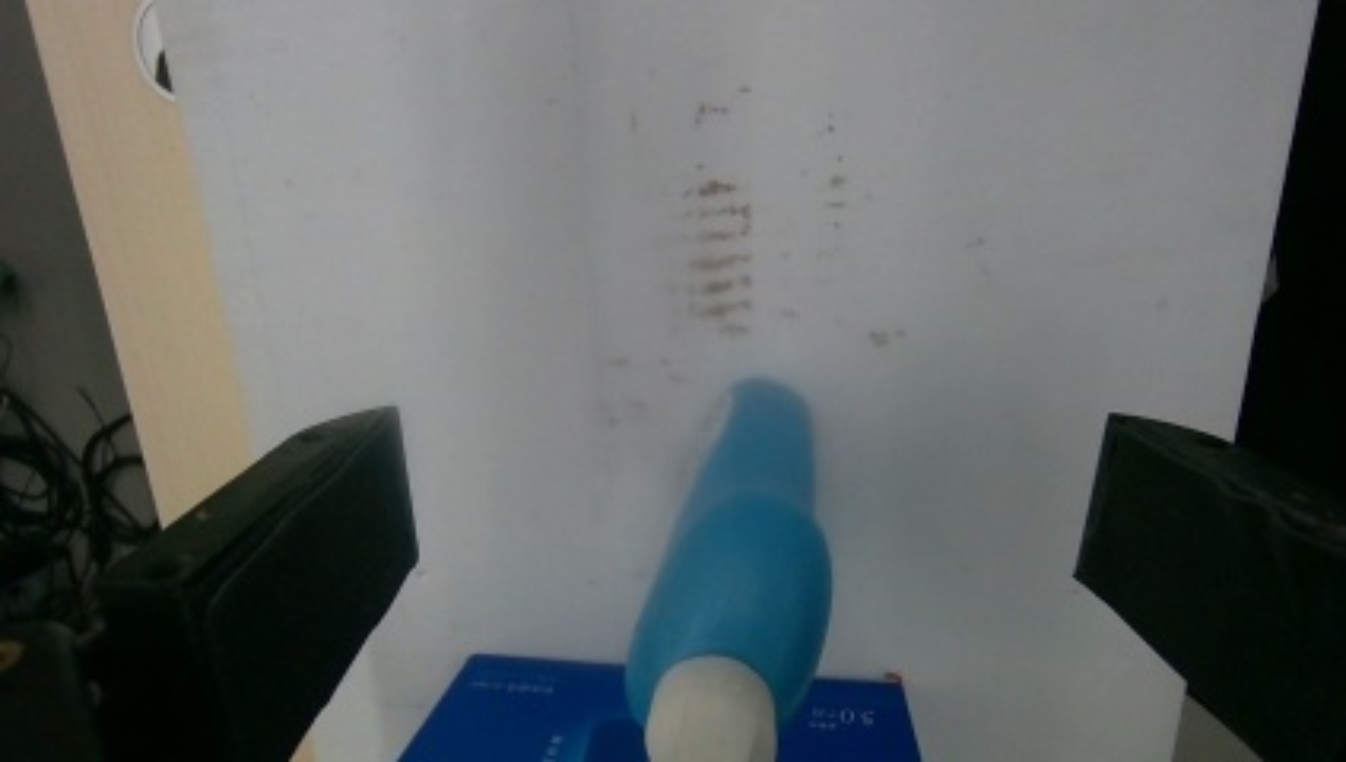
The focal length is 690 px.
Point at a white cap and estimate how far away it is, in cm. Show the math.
Location: (712, 709)
Opposite edges: (652, 709), (772, 709)
Apparent size = 772 - 652 = 120 px
True size ≈ 3.0 cm
Distance = focal length × true size / apparent size = 690 × 3.0 / 120 = 17.2 cm
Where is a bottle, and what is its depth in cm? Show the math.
Location: (731, 630)
Opposite edges: (667, 554), (828, 614)
Apparent size = √((828 - 667)² + (614 - 554)²) = 172 px
True size ≈ 4.9 cm
Distance = focal length × true size / apparent size = 690 × 4.9 / 172 = 19.7 cm
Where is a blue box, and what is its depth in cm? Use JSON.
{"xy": [531, 709], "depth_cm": 35.7}
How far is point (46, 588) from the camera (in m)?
1.343
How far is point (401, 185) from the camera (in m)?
0.335
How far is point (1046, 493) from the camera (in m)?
0.330
